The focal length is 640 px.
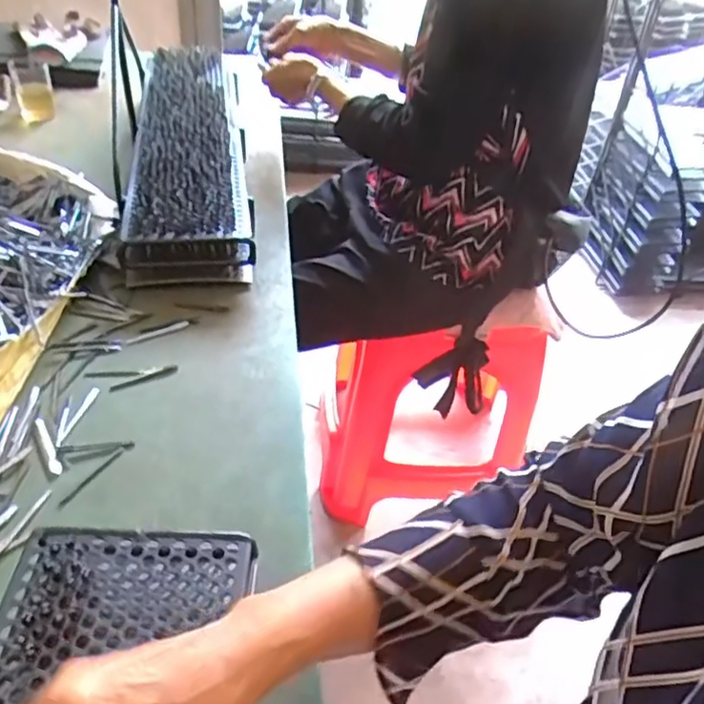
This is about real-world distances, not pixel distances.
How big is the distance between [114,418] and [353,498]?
759 mm

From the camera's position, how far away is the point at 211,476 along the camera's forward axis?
565 millimetres

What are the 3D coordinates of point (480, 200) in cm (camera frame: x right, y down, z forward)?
(17.1, -20.1, 85.5)

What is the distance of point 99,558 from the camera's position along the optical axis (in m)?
0.414

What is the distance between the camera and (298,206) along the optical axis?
1.087 meters

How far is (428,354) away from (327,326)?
0.172 meters

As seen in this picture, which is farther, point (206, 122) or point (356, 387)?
point (356, 387)

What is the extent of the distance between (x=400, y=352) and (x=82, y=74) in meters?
0.847

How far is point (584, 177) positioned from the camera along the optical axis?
2182 mm

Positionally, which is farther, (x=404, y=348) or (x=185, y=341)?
(x=404, y=348)

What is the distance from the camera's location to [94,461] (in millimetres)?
558

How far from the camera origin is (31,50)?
1.240 meters

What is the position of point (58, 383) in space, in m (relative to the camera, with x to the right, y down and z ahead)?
(-0.287, 0.031, 0.628)

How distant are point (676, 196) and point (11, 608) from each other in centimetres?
193.3

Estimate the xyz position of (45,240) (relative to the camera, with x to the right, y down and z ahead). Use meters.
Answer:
(-0.373, -0.135, 0.782)

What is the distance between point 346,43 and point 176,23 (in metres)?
1.330

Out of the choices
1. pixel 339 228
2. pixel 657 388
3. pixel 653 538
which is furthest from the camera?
pixel 339 228

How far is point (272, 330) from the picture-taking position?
0.718 meters

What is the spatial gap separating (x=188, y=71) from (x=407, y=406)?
33.27 inches

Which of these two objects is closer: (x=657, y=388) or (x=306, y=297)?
(x=657, y=388)

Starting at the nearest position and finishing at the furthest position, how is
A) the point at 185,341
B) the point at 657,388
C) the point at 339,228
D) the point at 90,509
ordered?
1. the point at 657,388
2. the point at 90,509
3. the point at 185,341
4. the point at 339,228

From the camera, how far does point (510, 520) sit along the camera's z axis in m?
0.355

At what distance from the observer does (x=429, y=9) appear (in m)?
0.834
